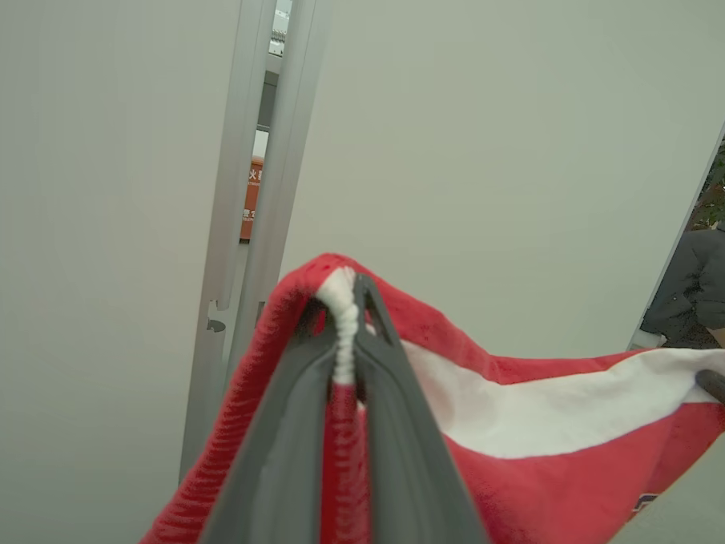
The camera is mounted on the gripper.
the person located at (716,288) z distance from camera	1.933 m
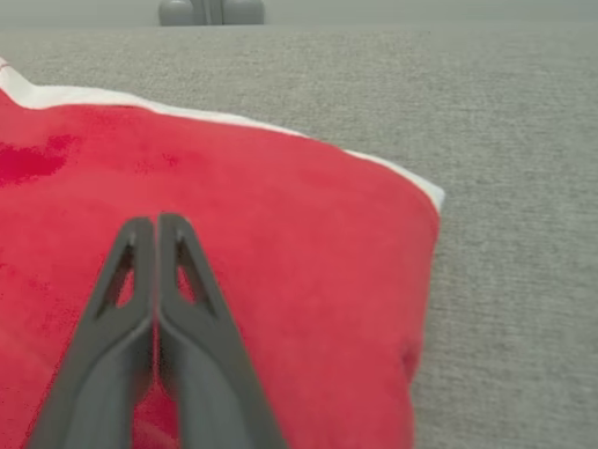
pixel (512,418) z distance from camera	0.150 m
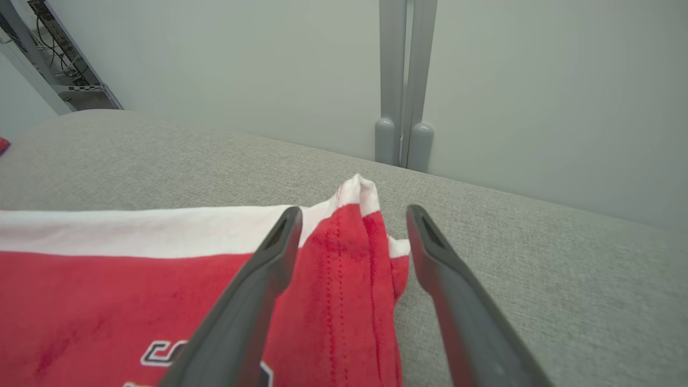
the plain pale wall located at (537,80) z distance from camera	0.345 m
